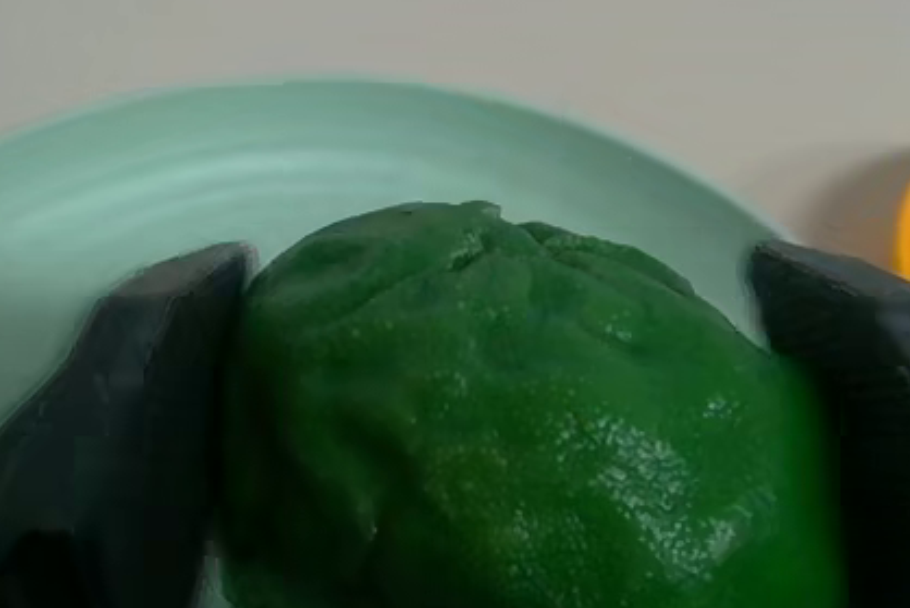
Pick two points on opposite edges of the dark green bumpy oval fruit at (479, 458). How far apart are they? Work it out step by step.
Physical size ≈ 5.4 cm
Edges: (225, 458), (826, 458)
Apparent size = 826 − 225 = 601 px
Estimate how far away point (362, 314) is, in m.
0.08
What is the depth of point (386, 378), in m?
0.07
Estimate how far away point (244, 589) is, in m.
0.08
